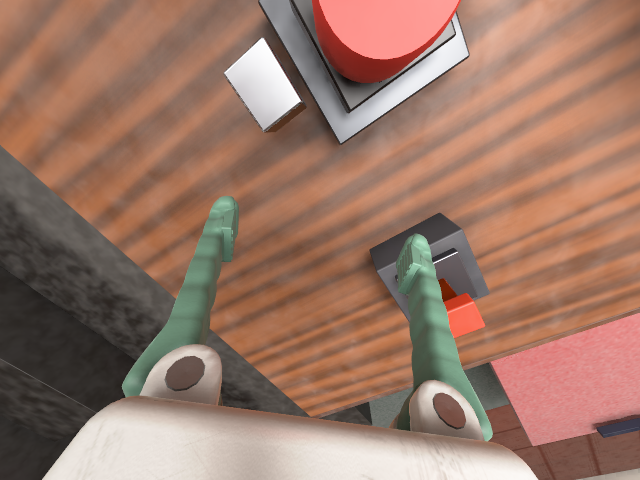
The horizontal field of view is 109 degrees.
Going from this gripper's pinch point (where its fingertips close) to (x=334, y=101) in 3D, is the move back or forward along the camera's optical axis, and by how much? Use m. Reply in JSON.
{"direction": "forward", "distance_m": 0.036}

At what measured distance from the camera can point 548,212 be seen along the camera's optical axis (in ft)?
0.923

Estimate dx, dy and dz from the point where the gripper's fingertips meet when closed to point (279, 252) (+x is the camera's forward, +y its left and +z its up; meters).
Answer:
(0.143, 0.058, -0.022)

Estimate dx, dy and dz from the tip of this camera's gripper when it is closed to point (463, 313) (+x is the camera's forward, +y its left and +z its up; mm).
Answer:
(31, -129, -72)

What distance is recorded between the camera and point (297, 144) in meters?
0.258

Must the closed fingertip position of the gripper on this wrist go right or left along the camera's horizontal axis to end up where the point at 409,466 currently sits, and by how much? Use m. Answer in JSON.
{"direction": "right", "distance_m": 0.017}

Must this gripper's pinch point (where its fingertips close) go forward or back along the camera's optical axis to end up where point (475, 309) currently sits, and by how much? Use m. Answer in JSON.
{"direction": "forward", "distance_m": 0.029}

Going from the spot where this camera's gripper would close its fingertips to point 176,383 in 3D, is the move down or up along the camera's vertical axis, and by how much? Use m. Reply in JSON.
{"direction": "down", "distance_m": 0.042}

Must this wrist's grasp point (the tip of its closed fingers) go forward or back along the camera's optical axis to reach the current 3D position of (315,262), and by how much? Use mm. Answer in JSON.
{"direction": "forward", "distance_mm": 148}

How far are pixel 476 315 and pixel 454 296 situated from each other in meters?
0.024

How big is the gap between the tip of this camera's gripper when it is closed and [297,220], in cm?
12.6

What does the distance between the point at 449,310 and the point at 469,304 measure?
1.7 centimetres

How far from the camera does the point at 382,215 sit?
29.1 cm

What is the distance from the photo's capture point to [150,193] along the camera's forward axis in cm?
28.9

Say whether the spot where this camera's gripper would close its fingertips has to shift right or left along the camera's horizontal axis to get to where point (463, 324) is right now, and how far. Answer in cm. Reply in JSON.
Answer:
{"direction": "right", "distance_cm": 13.3}

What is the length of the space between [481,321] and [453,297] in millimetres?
29

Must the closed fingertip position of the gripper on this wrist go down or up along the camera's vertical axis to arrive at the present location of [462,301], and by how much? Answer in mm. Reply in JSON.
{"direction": "down", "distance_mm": 61}

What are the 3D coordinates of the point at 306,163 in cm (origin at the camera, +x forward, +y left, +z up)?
(26.6, 1.6, 8.9)

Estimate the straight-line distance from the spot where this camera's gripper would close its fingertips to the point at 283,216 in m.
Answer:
0.131

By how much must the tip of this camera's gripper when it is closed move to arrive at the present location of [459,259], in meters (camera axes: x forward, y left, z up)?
(0.064, -0.145, -0.025)
